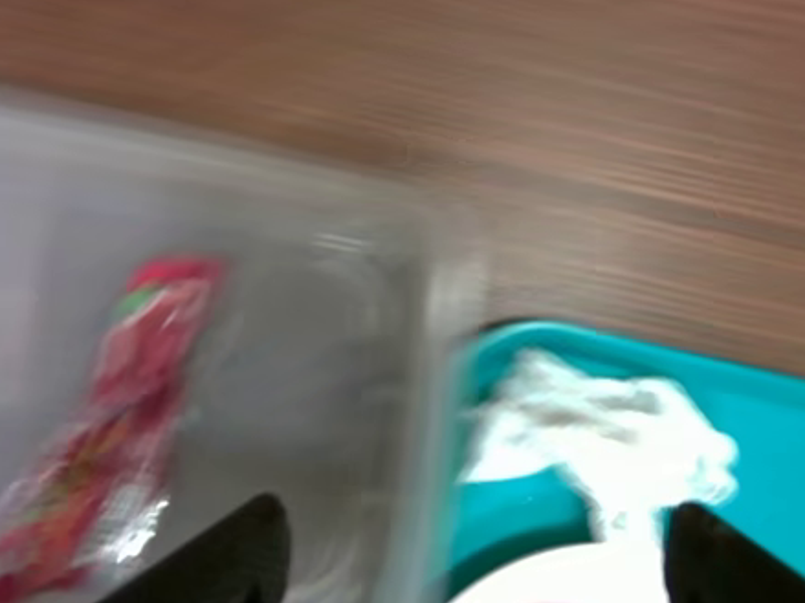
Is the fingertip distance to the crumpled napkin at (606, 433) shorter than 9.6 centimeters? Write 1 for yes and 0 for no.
0

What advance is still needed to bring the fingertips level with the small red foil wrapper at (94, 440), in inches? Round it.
roughly 5 inches

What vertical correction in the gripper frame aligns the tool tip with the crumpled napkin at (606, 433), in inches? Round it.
down: 3 inches

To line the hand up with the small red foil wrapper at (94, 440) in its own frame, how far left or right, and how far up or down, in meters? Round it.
left: 0.16 meters / down: 0.08 meters

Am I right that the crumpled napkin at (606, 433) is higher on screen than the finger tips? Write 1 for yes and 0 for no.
1

